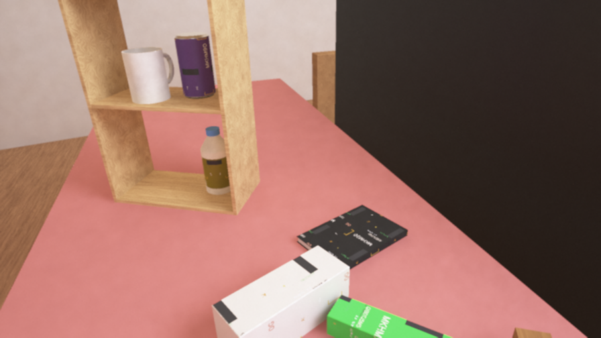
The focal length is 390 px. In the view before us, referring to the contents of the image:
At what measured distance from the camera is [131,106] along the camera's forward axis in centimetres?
75.4

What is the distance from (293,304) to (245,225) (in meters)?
0.306

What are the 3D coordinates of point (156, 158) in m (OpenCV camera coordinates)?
(-0.403, -0.029, 1.086)

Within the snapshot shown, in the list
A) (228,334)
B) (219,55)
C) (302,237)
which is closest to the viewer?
(228,334)

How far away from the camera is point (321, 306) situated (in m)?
0.539

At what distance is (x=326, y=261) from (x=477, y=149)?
0.722m

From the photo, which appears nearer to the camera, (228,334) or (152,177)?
(228,334)

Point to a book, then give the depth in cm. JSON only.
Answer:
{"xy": [354, 235], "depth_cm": 71.5}

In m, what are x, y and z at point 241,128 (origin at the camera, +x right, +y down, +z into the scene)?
(-0.122, -0.084, 0.802)

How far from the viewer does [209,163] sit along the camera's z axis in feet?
2.769

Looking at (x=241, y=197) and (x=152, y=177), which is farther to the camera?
(x=152, y=177)

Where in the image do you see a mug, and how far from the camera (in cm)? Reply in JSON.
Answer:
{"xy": [147, 74], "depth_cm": 74.3}

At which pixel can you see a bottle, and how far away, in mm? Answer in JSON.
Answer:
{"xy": [214, 162], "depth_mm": 842}

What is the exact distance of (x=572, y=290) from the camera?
0.869 metres

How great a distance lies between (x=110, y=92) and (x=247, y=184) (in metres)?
0.352

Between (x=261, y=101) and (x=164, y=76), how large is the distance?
0.803 meters

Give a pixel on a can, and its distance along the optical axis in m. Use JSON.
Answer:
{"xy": [195, 64], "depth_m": 0.755}

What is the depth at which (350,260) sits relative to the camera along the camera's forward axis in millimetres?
653

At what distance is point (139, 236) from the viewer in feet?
2.477

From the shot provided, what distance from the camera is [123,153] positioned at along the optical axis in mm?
882

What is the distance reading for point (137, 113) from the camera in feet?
3.021
